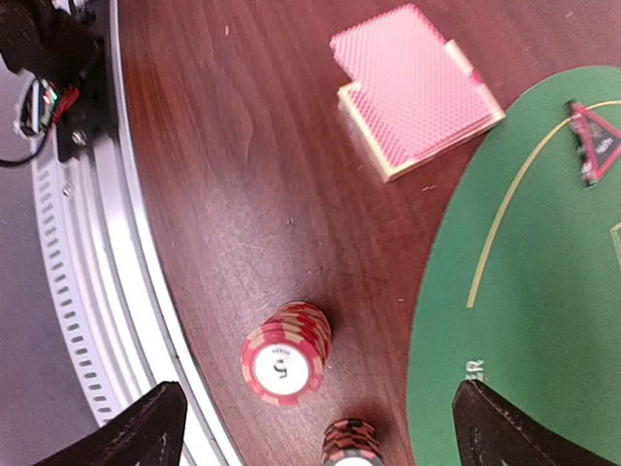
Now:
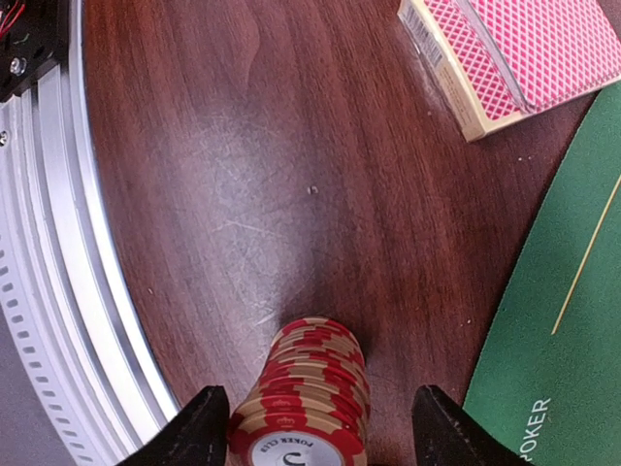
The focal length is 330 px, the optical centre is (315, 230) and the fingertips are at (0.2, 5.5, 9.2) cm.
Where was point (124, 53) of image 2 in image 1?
[163, 135]
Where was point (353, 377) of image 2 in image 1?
[315, 322]
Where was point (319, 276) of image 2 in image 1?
[297, 275]
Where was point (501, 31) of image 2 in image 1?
[393, 111]
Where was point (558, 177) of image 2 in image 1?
[456, 197]
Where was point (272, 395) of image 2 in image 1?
[265, 324]
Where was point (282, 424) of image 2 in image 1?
[272, 339]
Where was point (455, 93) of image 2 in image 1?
[373, 152]
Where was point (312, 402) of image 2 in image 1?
[288, 326]
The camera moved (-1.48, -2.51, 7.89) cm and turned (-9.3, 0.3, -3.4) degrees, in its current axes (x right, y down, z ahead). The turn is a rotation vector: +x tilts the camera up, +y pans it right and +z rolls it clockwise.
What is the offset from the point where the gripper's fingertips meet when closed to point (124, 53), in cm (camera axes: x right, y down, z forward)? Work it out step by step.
Match in image 1: (163, 135)
Lens distortion: too large to triangulate
Depth ≈ 13.2 cm
Right of the camera ≈ -9.7 cm
Down from the camera ≈ -9.0 cm
From the fingertips = (right, down, depth) - fingertips = (-9.7, -9.0, 13.2) - (0.2, 5.5, 9.2) = (-9.9, -14.5, 4.0) cm
Between the fingers? no
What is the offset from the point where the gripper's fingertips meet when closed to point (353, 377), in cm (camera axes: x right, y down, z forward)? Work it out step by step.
Match in image 1: (315, 322)
Lens distortion: small
Without the rotation = (315, 322) rotated by (9.3, -0.3, 3.4) degrees = (310, 266)
Shift in y = 266 - 377 = -111 px
Pixels from centre = 266 - 230 = 36 px
Depth = (focal length · move down - pixels from centre · move ahead) / shift = (330 · (-2.51) - 36 · 7.89) / (-111) = (-828.3 - 284.04) / (-111) = -1112.34 / (-111) = 10.0 cm
Right of the camera ≈ 1.3 cm
Down from the camera ≈ 4.8 cm
From the fingertips = (right, down, depth) - fingertips = (1.3, 4.8, 10.0) - (0.2, 5.5, 9.2) = (1.1, -0.7, 0.8) cm
Between the fingers? maybe
